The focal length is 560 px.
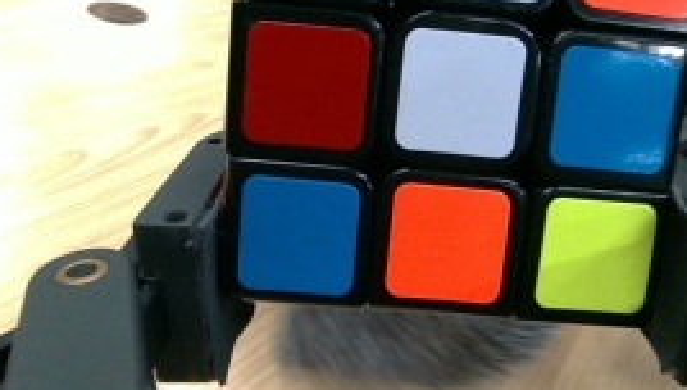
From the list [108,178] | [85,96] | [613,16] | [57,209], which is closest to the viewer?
[613,16]

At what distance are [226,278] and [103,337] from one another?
0.03 m

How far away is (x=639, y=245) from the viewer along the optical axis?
8.1 centimetres

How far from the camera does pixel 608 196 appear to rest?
8.0 cm

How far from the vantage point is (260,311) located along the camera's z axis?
26.5cm

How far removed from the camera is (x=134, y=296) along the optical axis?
0.07m

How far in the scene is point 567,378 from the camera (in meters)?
0.28

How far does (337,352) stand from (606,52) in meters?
0.21

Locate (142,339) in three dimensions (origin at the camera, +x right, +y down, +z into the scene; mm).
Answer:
(-22, 16, 63)

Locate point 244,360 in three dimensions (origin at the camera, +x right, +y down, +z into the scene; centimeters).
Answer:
(-4.1, 7.0, 24.3)

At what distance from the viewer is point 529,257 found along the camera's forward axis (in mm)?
82

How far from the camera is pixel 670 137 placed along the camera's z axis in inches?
3.04

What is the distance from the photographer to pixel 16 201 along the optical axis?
0.28 m

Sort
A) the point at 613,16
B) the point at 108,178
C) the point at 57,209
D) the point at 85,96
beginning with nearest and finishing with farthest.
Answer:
the point at 613,16, the point at 57,209, the point at 108,178, the point at 85,96

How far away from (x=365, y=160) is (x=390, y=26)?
0.02 meters

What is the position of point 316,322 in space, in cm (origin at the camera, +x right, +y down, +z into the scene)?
(-1.2, 5.9, 26.8)

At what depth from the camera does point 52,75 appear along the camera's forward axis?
1.226 feet

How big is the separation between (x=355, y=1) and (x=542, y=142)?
0.109 ft

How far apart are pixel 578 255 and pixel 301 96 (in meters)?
0.05

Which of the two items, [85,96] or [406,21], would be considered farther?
[85,96]

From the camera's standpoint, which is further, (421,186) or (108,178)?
(108,178)

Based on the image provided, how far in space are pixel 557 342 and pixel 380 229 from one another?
0.840 feet

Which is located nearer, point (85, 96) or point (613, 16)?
point (613, 16)
